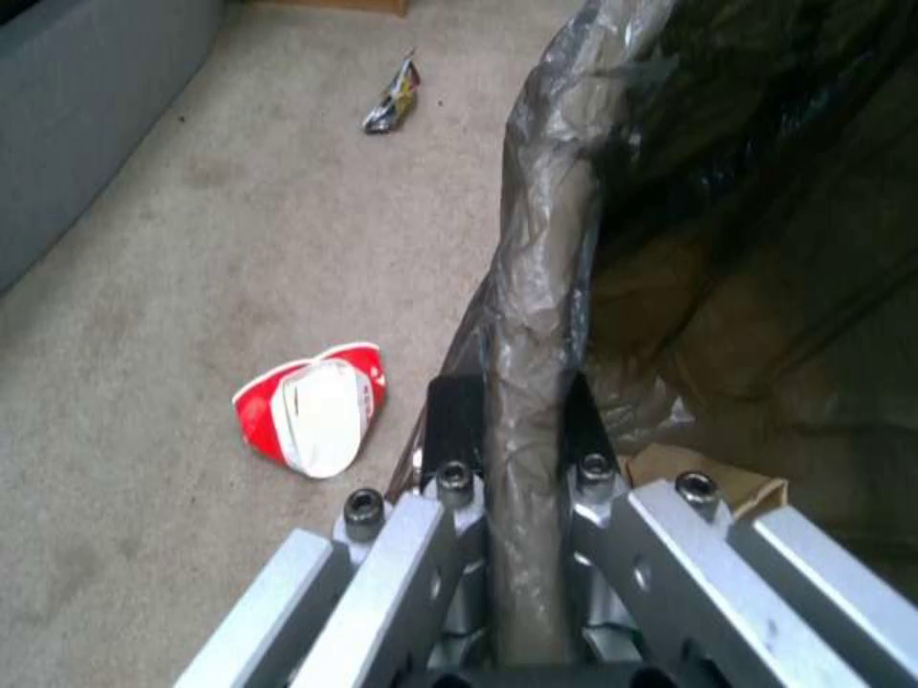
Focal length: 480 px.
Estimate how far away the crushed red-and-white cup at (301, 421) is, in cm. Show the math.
True span ~ 14.7 cm
Edge pixels: (245, 440), (385, 394)
Apparent span = sqrt((385 - 245)**2 + (440 - 394)**2) = 147 px
Distance = focal length * true span / apparent span = 480 * 14.7 / 147 = 48.0 cm
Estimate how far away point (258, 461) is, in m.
0.491
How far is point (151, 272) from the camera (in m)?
0.626
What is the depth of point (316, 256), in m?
0.668
